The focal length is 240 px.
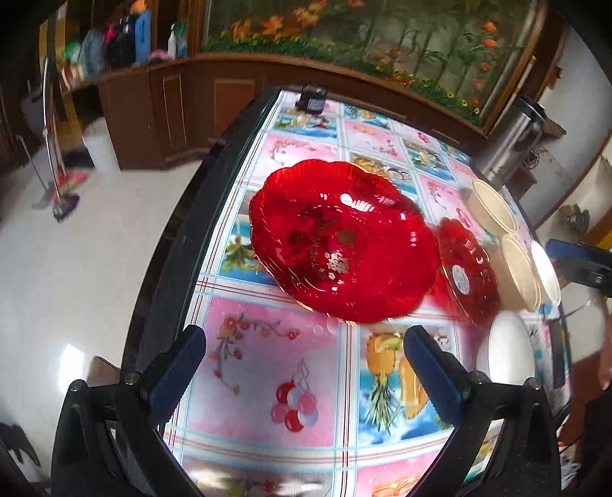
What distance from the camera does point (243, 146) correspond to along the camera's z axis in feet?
1.105

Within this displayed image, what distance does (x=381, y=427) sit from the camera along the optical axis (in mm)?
168

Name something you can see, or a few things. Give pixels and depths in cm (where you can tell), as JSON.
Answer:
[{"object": "white plate", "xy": [509, 352]}, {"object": "large red scalloped plate", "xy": [340, 245], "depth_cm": 26.9}, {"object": "smaller red plate", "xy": [467, 268], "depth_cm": 28.6}]

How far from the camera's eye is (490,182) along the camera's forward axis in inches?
19.34

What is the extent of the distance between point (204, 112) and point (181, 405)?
1455 mm

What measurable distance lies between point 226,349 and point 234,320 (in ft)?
0.092

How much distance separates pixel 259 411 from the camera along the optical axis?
0.161 metres

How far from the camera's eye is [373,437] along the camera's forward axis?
0.161m

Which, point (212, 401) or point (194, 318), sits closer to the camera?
point (212, 401)

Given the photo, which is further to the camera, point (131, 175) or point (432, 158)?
point (131, 175)

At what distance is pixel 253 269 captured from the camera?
232mm

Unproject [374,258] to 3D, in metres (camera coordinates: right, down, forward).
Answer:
(0.080, 0.001, 0.267)

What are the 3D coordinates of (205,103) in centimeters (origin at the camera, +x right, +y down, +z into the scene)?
(-57.7, -89.0, 104.8)

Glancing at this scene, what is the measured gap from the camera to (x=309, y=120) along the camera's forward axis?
0.432 metres

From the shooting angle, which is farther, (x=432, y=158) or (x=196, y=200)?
(x=432, y=158)

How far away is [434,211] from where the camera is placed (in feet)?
1.158

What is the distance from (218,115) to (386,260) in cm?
134.8
